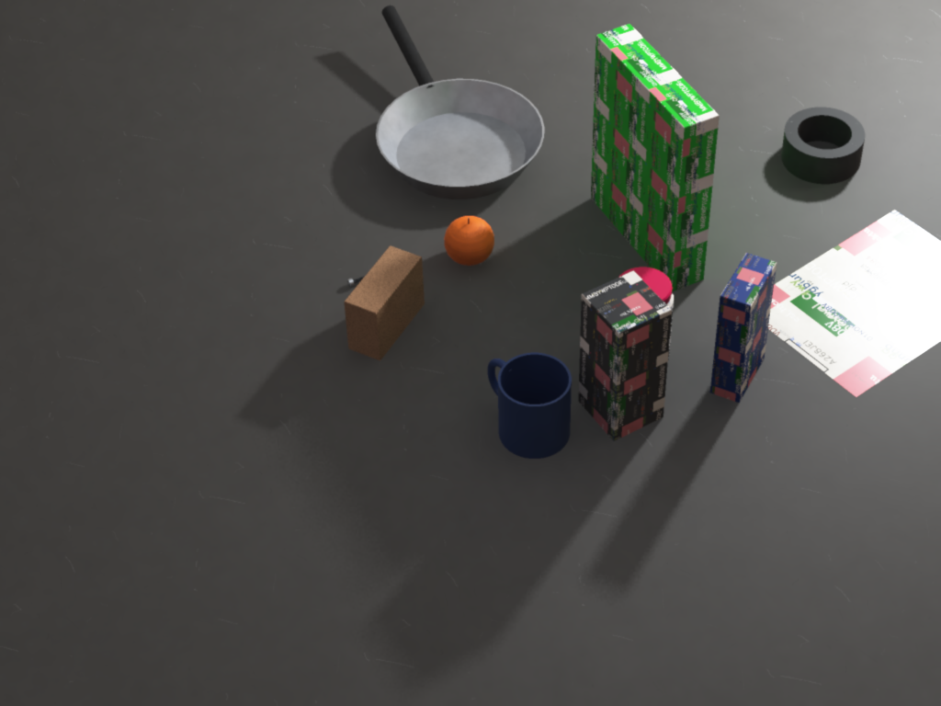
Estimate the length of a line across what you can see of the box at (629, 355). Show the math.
Actual span ≈ 10.7 cm
Edges: (580, 354), (667, 357)
Span in the image = √((667 − 580)² + (357 − 354)²) = 87 px
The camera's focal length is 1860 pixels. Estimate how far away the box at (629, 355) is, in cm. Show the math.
Distance from the camera = focal length × actual span / span in the image = 1860 × 10.7 / 87 = 228.8 cm
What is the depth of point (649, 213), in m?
2.451
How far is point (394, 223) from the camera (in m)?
2.581
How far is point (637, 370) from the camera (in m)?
2.226
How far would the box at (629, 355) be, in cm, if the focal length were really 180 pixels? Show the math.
Distance from the camera = focal length × actual span / span in the image = 180 × 10.7 / 87 = 22.1 cm
